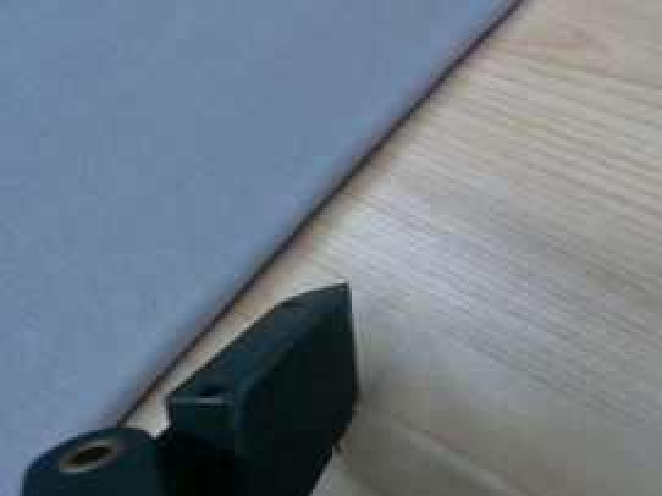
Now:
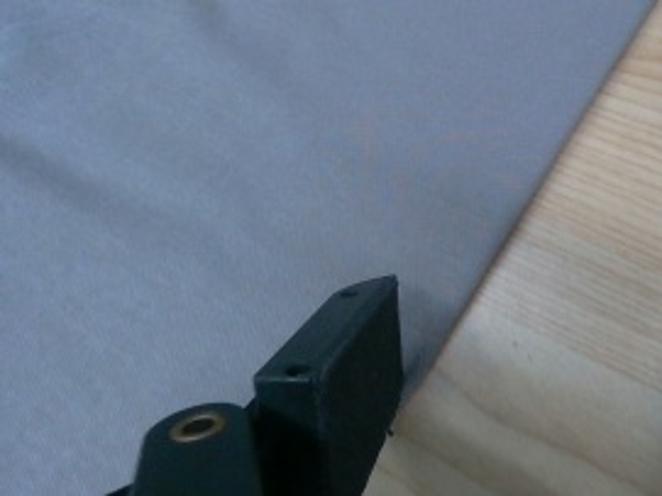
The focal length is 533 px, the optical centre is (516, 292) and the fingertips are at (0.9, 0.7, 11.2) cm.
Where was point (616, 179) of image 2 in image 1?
[508, 163]
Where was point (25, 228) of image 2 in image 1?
out of view
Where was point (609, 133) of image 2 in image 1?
[505, 117]
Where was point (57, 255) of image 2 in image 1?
out of view
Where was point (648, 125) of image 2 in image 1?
[546, 110]
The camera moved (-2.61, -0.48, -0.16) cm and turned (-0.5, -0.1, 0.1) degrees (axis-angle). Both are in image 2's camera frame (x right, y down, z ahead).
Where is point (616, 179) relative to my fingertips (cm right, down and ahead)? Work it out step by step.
Match in image 1: (508, 163)
Lens distortion: small
Without the rotation = (508, 163) rotated by (0.5, 0.1, -0.1) degrees = (509, 158)
Shift in x = 509 − 616 = -107 px
Pixels from centre = 509 − 516 = -7 px
Depth = (focal length × move right − pixels from centre × move ahead) ÷ shift = (533 × (-2.61) − (-7) × (-0.16)) ÷ (-107) = (-1391.13 − 1.12) ÷ (-107) = -1392.25 ÷ (-107) = 13.0 cm
Right of the camera = (x − centre x) × depth ÷ focal length = (616 − 516) × 13.0 ÷ 533 = 2.4 cm
Down from the camera = (y − centre y) × depth ÷ focal length = (179 − 292) × 13.0 ÷ 533 = -2.8 cm
Offset = (right, down, depth) − fingertips = (2.4, -2.8, 13.0) − (0.9, 0.7, 11.2) = (1.5, -3.5, 1.8) cm
Would closing now pinch that exact spot? no
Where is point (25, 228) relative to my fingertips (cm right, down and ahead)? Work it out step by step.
Match in image 1: out of view, so can't triangulate
Depth by eye ≈ 11.3 cm
Right of the camera = (x − centre x) × depth ÷ focal length = (25 − 516) × 11.3 ÷ 533 = -10.4 cm
Down from the camera = (y − centre y) × depth ÷ focal length = (228 − 292) × 11.3 ÷ 533 = -1.4 cm
Offset = (right, down, depth) − fingertips = (-10.4, -1.4, 11.3) − (0.9, 0.7, 11.2) = (-11.3, -2.1, 0.1) cm
Would closing now pinch that exact spot? no
